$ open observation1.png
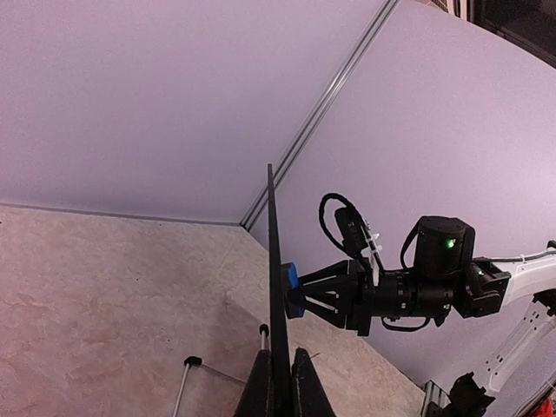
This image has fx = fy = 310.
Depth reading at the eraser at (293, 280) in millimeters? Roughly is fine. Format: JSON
{"answer_mm": 373}
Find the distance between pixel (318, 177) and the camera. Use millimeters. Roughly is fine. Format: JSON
{"answer_mm": 897}
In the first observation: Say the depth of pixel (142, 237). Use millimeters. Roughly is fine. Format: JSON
{"answer_mm": 563}
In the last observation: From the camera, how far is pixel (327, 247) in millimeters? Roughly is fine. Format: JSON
{"answer_mm": 866}
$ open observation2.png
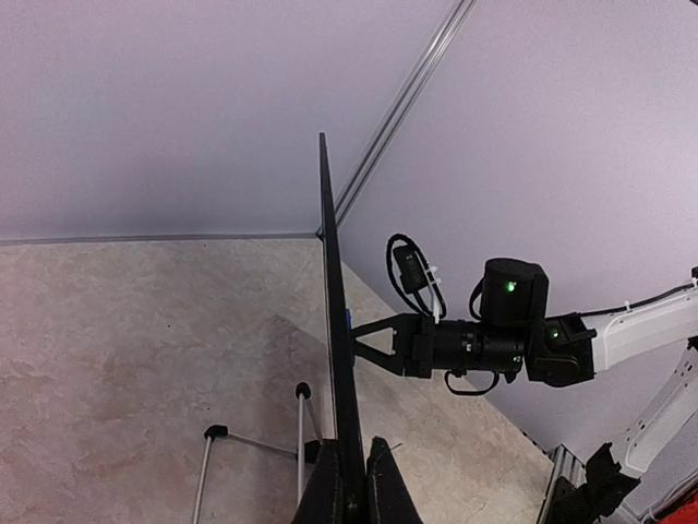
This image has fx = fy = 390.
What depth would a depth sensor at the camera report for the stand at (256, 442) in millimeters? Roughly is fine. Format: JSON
{"answer_mm": 368}
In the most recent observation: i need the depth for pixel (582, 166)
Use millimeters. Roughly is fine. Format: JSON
{"answer_mm": 611}
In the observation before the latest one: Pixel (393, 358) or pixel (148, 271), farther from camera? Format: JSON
{"answer": "pixel (393, 358)"}
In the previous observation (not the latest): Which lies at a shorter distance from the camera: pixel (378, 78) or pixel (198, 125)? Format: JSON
{"answer": "pixel (198, 125)"}
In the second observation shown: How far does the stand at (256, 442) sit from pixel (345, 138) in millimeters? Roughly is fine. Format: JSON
{"answer_mm": 620}
